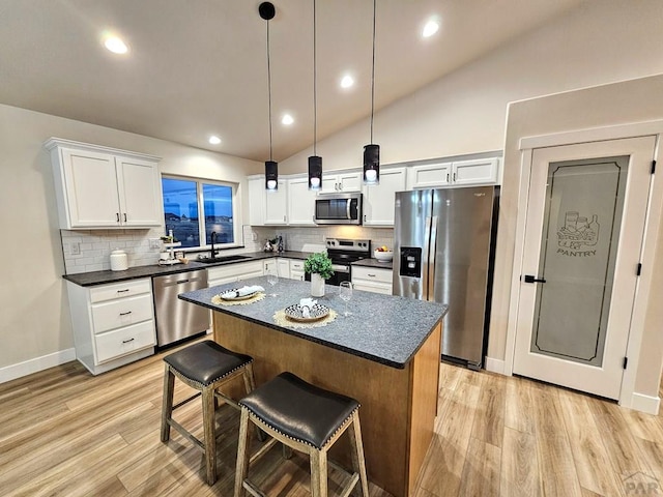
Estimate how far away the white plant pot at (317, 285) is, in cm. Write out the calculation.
Opposite edges: (317, 273), (317, 297)
Physical size ≈ 18.0 cm
Apparent size = 297 - 273 = 24 px
Focal length ≈ 280 px
Depth = focal length × physical size / apparent size = 280 × 18.0 / 24 = 210.0 cm
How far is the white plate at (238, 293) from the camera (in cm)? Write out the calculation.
Opposite edges: (219, 296), (262, 289)
Physical size ≈ 30.9 cm
Apparent size = √((262 - 219)² + (296 - 289)²) = 44 px
Depth = focal length × physical size / apparent size = 280 × 30.9 / 44 = 196.6 cm
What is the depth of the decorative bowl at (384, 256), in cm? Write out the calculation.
Opposite edges: (373, 254), (393, 256)
Physical size ≈ 26.6 cm
Apparent size = √((393 - 373)² + (256 - 254)²) = 20 px
Depth = focal length × physical size / apparent size = 280 × 26.6 / 20 = 372.4 cm
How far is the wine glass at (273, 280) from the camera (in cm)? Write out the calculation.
Opposite edges: (272, 264), (272, 297)
Physical size ≈ 29.2 cm
Apparent size = 297 - 264 = 33 px
Depth = focal length × physical size / apparent size = 280 × 29.2 / 33 = 247.8 cm
